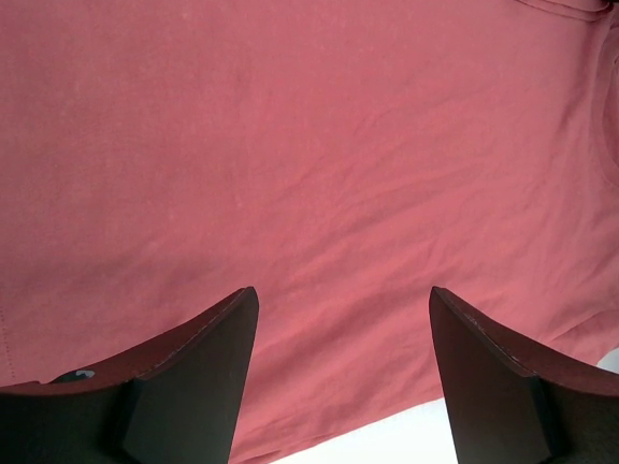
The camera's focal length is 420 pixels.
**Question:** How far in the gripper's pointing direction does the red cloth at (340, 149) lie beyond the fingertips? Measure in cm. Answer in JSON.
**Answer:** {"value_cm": 15.1}

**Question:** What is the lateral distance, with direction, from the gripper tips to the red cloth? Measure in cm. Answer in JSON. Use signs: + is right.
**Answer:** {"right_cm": -0.3}

